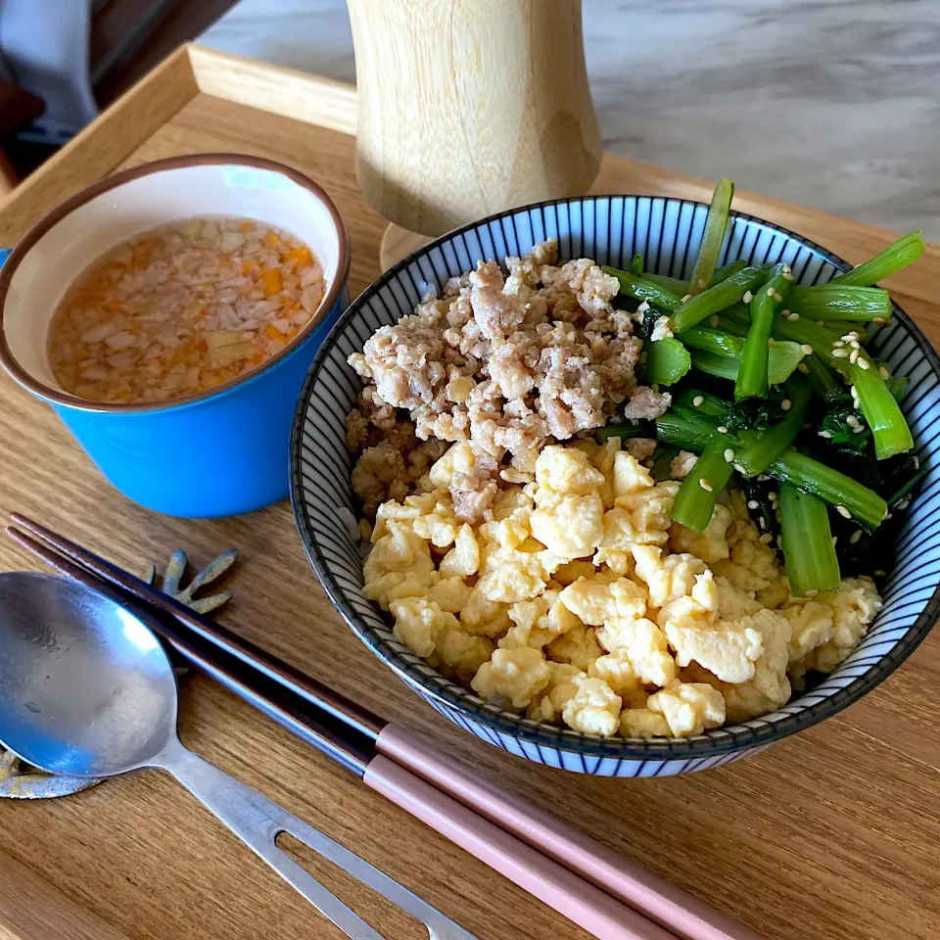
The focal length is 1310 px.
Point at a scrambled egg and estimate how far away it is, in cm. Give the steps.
Pixel: (602, 600)
Endpoints: (371, 553), (853, 647)
Size in the image = √((853 - 371)² + (647 - 553)²) = 491 px
True size ≈ 11.5 cm
Depth = focal length · true size / size in the image = 1310 · 11.5 / 491 = 30.7 cm
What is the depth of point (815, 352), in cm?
32.4
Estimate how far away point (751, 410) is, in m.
0.32
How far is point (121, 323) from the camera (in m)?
0.38
